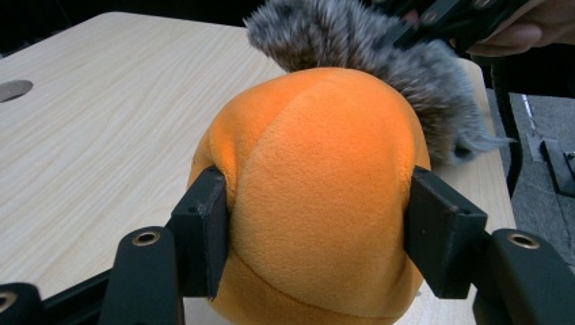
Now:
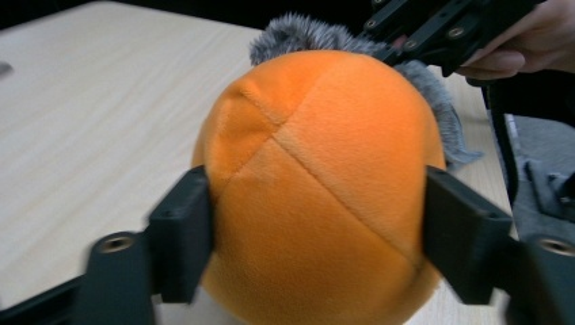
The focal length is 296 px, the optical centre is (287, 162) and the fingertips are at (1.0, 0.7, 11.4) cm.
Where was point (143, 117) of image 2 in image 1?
[155, 124]
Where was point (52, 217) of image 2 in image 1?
[81, 222]
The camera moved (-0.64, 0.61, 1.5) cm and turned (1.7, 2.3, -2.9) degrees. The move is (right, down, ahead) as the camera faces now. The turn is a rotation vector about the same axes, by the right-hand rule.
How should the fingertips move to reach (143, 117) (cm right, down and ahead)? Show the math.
Match in image 1: (155, 124)
Lens distortion: small
With the camera's turn undone = (155, 124) rotated by (-1.7, -2.3, 2.9) degrees = (143, 125)
Parallax in y = 125 − 117 = 8 px, too small to triangulate
Depth by eye ≈ 27.2 cm
Right of the camera ≈ -13.4 cm
Down from the camera ≈ -4.2 cm
Offset = (right, down, depth) − fingertips = (-13.4, -4.2, 27.2) − (1.0, 0.7, 11.4) = (-14.4, -4.9, 15.8) cm
Is that point where the fingertips would close? no
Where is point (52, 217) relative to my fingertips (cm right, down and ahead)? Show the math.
Match in image 1: (81, 222)
Lens distortion: small
With the camera's turn undone = (81, 222) rotated by (-1.7, -2.3, 2.9) degrees = (58, 222)
Parallax in x = 58 − 52 = 6 px, too small to triangulate
Depth by eye ≈ 19.0 cm
Right of the camera ≈ -15.3 cm
Down from the camera ≈ 3.6 cm
Offset = (right, down, depth) − fingertips = (-15.3, 3.6, 19.0) − (1.0, 0.7, 11.4) = (-16.3, 2.9, 7.6) cm
Is that point where the fingertips would close? no
